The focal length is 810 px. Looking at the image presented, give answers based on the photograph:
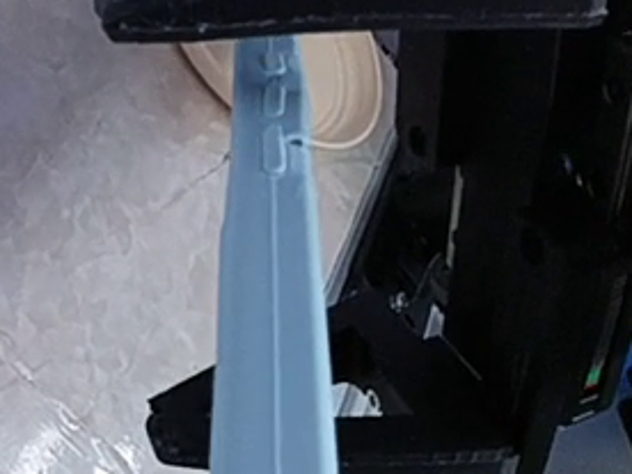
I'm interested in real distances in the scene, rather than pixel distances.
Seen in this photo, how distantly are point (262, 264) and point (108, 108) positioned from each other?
1.046 ft

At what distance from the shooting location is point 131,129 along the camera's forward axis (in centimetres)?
39.6

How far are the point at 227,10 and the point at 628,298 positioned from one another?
97 millimetres

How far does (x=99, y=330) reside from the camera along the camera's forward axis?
0.338 meters

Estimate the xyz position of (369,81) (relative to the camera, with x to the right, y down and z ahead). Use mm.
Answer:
(39, -110, 568)

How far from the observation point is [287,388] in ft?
0.258

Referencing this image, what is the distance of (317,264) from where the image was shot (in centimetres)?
9.3

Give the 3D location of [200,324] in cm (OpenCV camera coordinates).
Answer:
(-5.6, 4.2, 38.6)

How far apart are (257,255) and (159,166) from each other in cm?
31.9

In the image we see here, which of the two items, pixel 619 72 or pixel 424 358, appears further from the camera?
pixel 424 358

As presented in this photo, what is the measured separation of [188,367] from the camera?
371 mm

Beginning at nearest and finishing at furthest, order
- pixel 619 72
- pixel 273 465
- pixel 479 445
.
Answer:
pixel 273 465 → pixel 619 72 → pixel 479 445

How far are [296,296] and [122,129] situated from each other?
0.322 metres

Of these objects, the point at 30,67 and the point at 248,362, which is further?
the point at 30,67

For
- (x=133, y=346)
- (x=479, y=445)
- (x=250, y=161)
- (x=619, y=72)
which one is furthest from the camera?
(x=133, y=346)

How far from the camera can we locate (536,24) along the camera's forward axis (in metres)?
0.121

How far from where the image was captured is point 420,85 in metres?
0.177

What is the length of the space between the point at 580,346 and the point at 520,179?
3.6 centimetres

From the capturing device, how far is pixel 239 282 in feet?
0.295

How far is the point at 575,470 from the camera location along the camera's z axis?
65.8cm

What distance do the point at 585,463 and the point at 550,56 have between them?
61.5cm

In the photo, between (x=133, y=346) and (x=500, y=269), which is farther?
(x=133, y=346)

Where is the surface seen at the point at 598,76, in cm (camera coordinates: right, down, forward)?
(5.3, -3.0, 14.2)
